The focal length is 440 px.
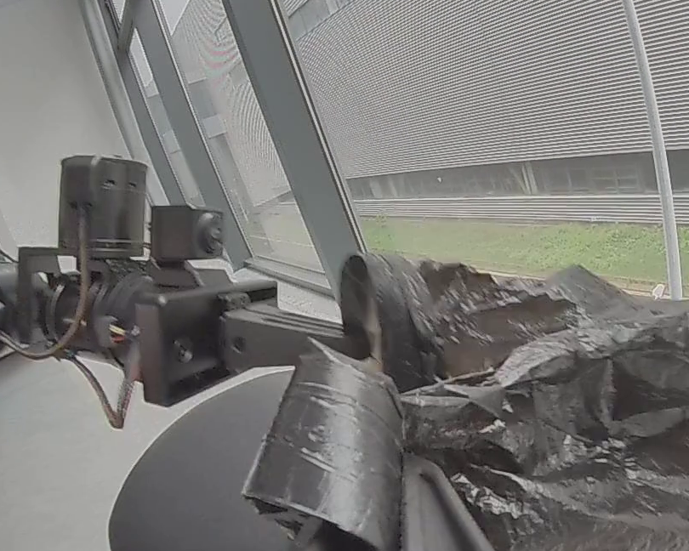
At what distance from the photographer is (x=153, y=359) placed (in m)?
0.199

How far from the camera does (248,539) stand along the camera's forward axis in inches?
13.25

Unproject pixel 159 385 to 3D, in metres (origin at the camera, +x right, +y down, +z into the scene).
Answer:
(-0.087, 0.053, 0.201)

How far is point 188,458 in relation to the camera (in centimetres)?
44.9

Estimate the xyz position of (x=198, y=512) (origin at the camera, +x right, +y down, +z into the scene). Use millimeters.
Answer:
(-136, 218, 377)

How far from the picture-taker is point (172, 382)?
0.674 ft

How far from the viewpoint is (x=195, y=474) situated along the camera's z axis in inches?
16.73

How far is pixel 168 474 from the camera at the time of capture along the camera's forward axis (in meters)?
0.434

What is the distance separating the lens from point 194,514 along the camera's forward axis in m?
0.376

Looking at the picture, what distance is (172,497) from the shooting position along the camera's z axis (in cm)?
40.2

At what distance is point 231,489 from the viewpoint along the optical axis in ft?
1.295
